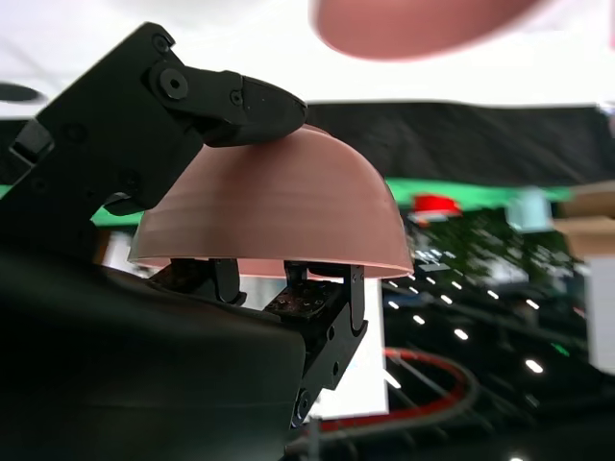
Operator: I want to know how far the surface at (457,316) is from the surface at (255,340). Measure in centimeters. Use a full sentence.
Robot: The vector from the surface at (457,316) to the surface at (255,340) has a length of 591.8 centimeters.
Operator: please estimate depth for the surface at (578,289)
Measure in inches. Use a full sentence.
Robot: The surface at (578,289) appears at a camera distance of 182.4 inches.
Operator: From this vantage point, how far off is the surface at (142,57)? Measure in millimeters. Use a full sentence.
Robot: From the lens, the surface at (142,57) is about 76 millimeters away.
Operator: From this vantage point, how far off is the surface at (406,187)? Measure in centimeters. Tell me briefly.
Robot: The surface at (406,187) sits 78.4 centimeters from the camera.
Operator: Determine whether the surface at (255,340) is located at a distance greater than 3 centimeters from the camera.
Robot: yes
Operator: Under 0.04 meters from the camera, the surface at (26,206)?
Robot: no
